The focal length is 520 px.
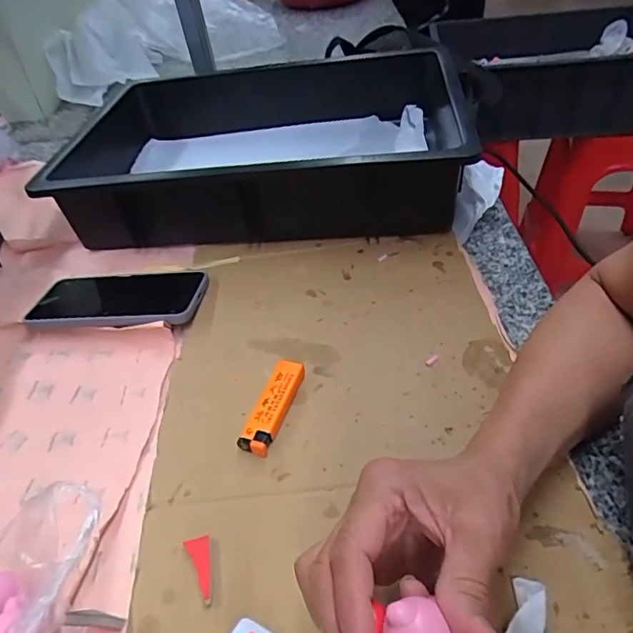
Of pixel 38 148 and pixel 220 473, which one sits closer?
pixel 220 473

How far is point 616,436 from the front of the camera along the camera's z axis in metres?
0.361

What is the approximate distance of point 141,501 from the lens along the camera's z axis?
0.360m

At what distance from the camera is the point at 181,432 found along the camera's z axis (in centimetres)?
39.6

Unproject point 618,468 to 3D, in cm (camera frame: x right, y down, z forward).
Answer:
(20.1, 10.1, 34.3)

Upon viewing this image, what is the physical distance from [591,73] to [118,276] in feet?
3.888

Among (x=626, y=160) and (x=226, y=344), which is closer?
(x=226, y=344)

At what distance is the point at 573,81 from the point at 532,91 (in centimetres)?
12.4

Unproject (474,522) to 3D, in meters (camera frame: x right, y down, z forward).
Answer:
(0.070, 0.092, 0.229)

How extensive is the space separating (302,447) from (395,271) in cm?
20.9

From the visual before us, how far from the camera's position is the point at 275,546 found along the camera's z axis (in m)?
0.327

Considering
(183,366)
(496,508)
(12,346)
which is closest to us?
(496,508)

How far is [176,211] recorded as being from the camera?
1.716 feet

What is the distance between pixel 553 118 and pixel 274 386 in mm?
1171

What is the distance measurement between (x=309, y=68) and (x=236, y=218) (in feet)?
0.987

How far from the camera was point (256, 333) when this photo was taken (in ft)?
1.529

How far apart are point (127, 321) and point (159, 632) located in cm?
25.9

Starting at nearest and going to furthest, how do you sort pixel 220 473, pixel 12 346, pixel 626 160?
pixel 220 473
pixel 12 346
pixel 626 160

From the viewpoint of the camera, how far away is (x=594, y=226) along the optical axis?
171.5 centimetres

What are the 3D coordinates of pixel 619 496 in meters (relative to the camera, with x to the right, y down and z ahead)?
(0.194, 0.116, 0.331)

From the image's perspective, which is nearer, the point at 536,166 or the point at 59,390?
the point at 59,390

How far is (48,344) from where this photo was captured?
0.484m

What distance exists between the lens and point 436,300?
1.570 ft
